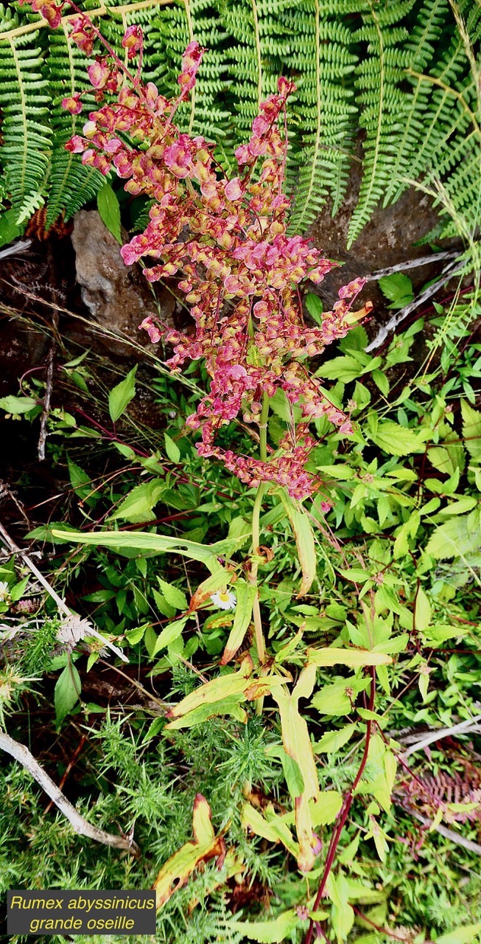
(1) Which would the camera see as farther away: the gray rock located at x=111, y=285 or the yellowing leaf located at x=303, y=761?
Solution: gray rock
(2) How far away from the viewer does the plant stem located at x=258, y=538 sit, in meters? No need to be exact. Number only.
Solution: 0.65
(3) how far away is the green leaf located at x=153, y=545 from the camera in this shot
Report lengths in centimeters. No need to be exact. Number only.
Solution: 61
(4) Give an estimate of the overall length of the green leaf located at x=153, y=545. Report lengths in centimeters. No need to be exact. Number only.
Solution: 17
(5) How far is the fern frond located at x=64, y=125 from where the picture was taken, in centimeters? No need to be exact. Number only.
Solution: 68
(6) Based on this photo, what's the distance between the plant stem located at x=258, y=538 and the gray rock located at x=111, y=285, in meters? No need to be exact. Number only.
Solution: 0.40
